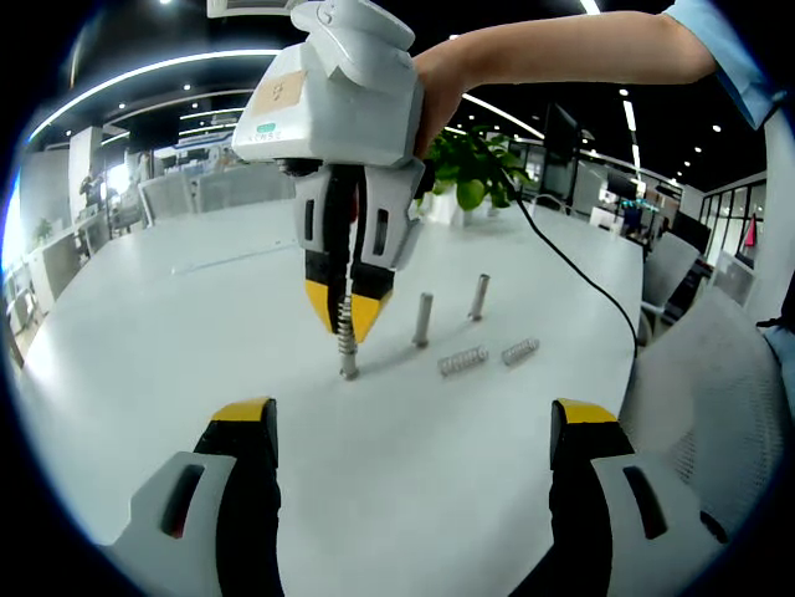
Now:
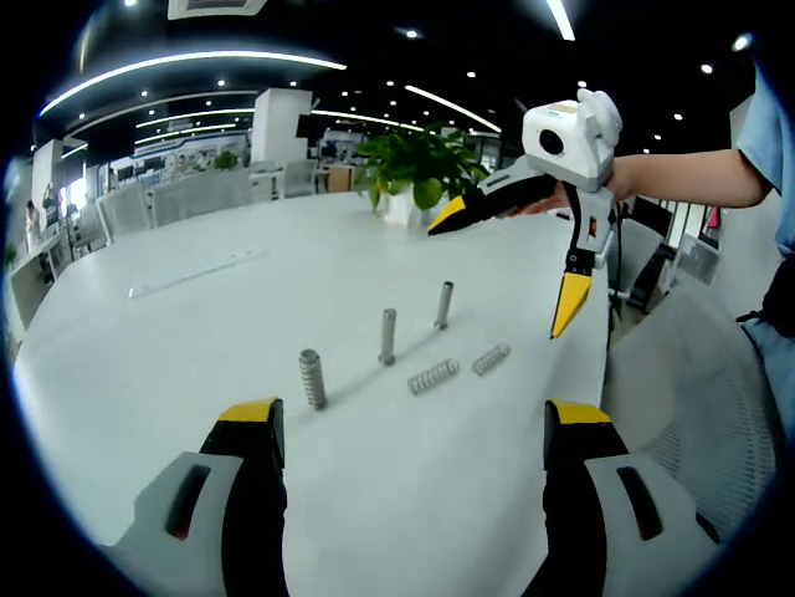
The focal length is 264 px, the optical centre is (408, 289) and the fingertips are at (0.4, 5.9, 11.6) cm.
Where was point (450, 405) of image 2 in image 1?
[477, 391]
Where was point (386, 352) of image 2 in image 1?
[420, 335]
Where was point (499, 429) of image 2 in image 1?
[521, 417]
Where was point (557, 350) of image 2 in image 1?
[583, 349]
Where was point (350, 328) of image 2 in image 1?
[388, 311]
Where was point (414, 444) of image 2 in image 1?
[437, 421]
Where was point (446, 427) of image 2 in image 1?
[470, 408]
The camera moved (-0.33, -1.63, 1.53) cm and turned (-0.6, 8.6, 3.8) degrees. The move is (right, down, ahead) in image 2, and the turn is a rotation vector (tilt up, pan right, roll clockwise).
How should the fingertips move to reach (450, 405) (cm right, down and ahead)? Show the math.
In image 1: (477, 391)
Lens distortion: too large to triangulate
Depth ≈ 20.8 cm
Right of the camera ≈ 3.6 cm
Down from the camera ≈ 9.9 cm
From the fingertips = (right, down, depth) - fingertips = (3.6, 9.9, 20.8) - (0.4, 5.9, 11.6) = (3.2, 4.0, 9.2) cm
Between the fingers? no
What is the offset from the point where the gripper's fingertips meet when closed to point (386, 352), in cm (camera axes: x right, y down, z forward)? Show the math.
In image 1: (420, 335)
Lens distortion: too large to triangulate
Depth ≈ 24.0 cm
Right of the camera = (x - centre x) * depth / focal length = (386 - 408) * 24.0 / 264 = -2.0 cm
Down from the camera = (y - centre y) * depth / focal length = (352 - 289) * 24.0 / 264 = 5.7 cm
From the fingertips = (right, down, depth) - fingertips = (-2.0, 5.7, 24.0) - (0.4, 5.9, 11.6) = (-2.4, -0.2, 12.4) cm
Between the fingers? no
